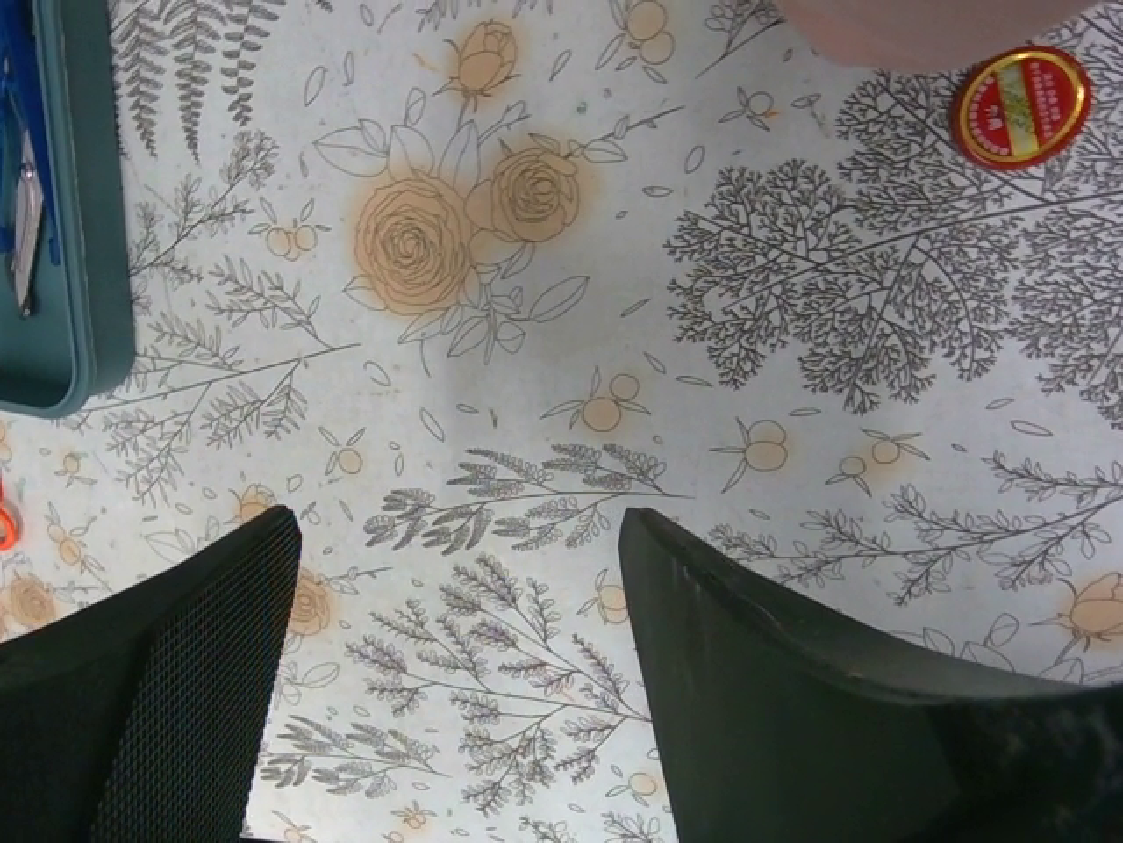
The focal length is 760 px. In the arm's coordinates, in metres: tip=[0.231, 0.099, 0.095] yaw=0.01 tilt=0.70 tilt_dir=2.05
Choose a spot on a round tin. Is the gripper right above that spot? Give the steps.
Round tin: pixel (1022, 106)
Where the gripper would land: (570, 416)
Error right in the image ≈ 0.103 m
Error up in the image ≈ 0.082 m
Image right, in the arm's axes = (cos(yaw), sin(yaw)) = (cos(0.01), sin(0.01)) = (1.000, 0.010)
Image up, in the arm's axes = (-sin(yaw), cos(yaw)) = (-0.010, 1.000)
Move = error right × image right + error up × image up = 0.103 × (1.000, 0.010) + 0.082 × (-0.010, 1.000) = (0.102, 0.083) m
Goal = tip + move = (0.231, 0.099) + (0.102, 0.083) = (0.333, 0.182) m
Distance to move = √(0.102² + 0.083²) = 0.132 m
Lined up (within 0.02 m)? 0.132 ≥ 0.02, so no
